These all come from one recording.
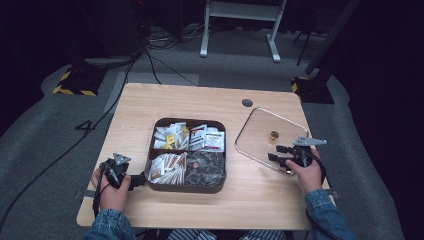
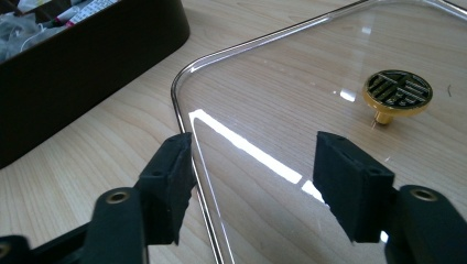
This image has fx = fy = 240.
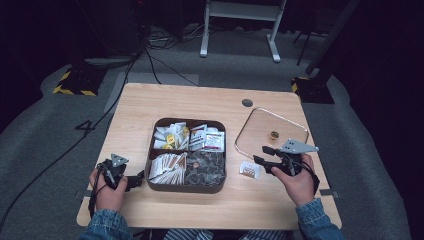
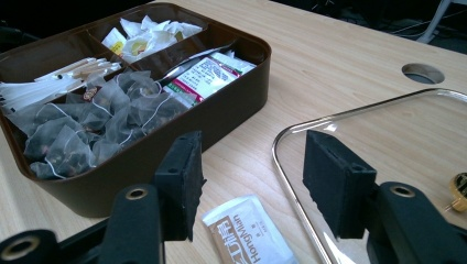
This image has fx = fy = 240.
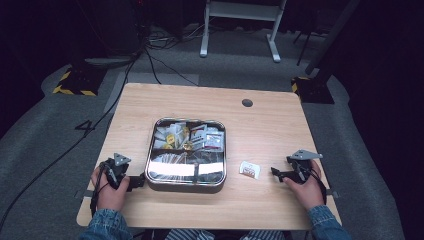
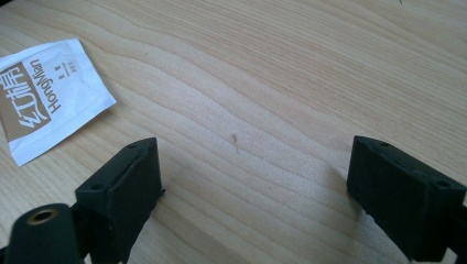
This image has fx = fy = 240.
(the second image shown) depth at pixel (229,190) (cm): 14
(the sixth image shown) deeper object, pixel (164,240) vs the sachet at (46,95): sachet at (46,95)
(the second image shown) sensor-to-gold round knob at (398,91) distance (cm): 13
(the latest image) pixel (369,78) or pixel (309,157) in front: pixel (309,157)
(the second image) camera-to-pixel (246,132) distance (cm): 17
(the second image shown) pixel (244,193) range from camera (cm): 14
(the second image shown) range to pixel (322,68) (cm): 19
